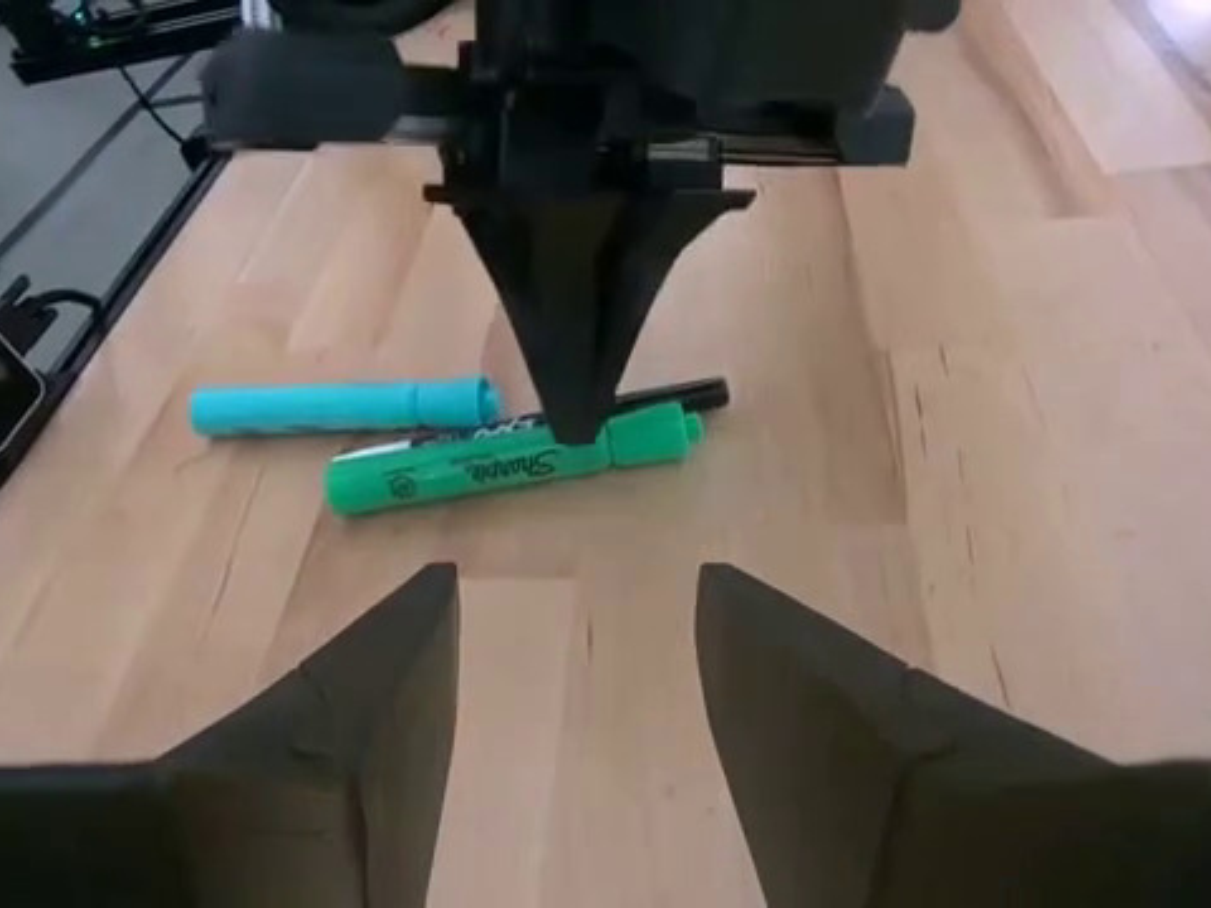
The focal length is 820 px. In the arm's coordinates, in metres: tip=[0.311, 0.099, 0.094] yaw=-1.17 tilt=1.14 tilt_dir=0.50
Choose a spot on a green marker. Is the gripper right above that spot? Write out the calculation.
Green marker: pixel (513, 465)
Where the gripper would land: (659, 860)
Offset right in the image: about -0.030 m
Offset up in the image: about 0.118 m
Image right, in the arm's axes = (cos(yaw), sin(yaw)) = (cos(-1.17), sin(-1.17)) = (0.390, -0.921)
Image up, in the arm's axes = (-sin(yaw), cos(yaw)) = (0.921, 0.390)
Move = offset right * image right + offset up * image up = -0.030 * (0.390, -0.921) + 0.118 * (0.921, 0.390) = (0.097, 0.074) m
Goal = tip + move = (0.311, 0.099) + (0.097, 0.074) = (0.408, 0.173) m
Length of the move = sqrt(0.097^2 + 0.074^2) = 0.122 m
Lined up (within 0.02 m)? 0.122 >= 0.02, so no
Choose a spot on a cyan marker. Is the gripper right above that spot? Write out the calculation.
Cyan marker: pixel (346, 407)
Where the gripper would land: (659, 860)
Offset right in the image: about -0.090 m
Offset up in the image: about 0.156 m
Image right, in the arm's axes = (cos(yaw), sin(yaw)) = (cos(-1.17), sin(-1.17)) = (0.390, -0.921)
Image up, in the arm's axes = (-sin(yaw), cos(yaw)) = (0.921, 0.390)
Move = offset right * image right + offset up * image up = -0.090 * (0.390, -0.921) + 0.156 * (0.921, 0.390) = (0.109, 0.144) m
Goal = tip + move = (0.311, 0.099) + (0.109, 0.144) = (0.420, 0.243) m
Length of the move = sqrt(0.109^2 + 0.144^2) = 0.181 m
Lined up (within 0.02 m)? 0.181 >= 0.02, so no
